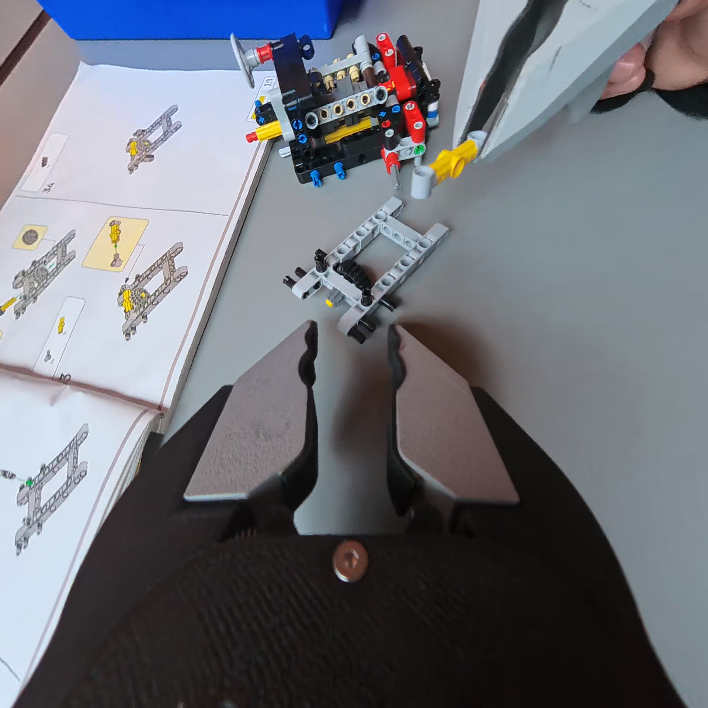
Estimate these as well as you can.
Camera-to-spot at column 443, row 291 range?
roughly 6.4 inches
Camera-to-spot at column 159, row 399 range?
roughly 6.4 inches
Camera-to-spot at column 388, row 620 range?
roughly 1.7 inches
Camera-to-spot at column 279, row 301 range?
roughly 6.9 inches
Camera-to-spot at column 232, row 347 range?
roughly 6.7 inches
